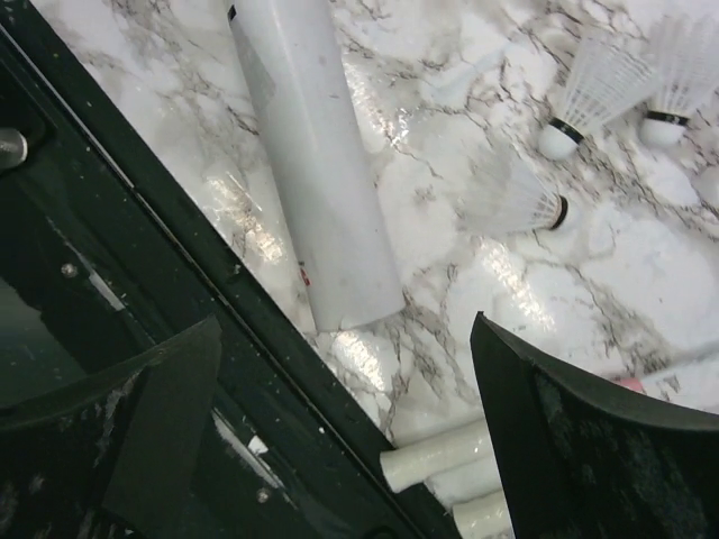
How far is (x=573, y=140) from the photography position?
0.299 m

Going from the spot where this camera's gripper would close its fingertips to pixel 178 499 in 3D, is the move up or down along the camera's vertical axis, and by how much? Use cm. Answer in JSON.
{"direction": "down", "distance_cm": 4.0}

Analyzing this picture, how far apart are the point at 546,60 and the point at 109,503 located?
1.168 ft

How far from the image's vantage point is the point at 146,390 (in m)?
0.097

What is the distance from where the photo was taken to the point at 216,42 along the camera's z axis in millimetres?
323

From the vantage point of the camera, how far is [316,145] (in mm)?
268

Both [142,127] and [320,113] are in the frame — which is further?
[142,127]

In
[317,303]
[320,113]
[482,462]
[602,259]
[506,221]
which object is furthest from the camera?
[482,462]

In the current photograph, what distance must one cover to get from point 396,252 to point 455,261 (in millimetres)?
46

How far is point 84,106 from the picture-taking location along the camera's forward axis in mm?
333

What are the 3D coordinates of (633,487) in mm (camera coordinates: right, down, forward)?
(38, 31, 62)

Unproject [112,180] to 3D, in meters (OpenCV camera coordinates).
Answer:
(-0.194, -0.071, 0.340)

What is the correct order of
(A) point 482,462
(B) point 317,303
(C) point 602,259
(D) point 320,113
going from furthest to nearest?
(A) point 482,462
(C) point 602,259
(B) point 317,303
(D) point 320,113

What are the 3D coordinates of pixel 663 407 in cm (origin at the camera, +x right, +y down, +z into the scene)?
(5.3, 2.4, 7.6)

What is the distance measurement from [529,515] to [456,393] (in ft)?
0.845

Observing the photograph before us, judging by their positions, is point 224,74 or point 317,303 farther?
point 224,74

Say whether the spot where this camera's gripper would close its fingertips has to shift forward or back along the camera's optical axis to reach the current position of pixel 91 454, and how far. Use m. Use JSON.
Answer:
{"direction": "back", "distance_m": 0.071}

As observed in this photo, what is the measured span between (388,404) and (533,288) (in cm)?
14.6

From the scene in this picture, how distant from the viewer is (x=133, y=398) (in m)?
0.092

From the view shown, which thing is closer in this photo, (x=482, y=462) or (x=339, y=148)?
(x=339, y=148)

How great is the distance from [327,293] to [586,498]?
21.6 centimetres

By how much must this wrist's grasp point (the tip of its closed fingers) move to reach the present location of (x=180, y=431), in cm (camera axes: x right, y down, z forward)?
(-4.2, 2.2, -3.4)

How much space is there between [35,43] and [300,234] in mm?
258

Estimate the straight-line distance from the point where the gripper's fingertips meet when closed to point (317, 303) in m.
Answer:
0.140

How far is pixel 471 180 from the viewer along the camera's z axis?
1.079ft

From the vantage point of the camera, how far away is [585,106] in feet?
0.946

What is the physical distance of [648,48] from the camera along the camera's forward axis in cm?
31.1
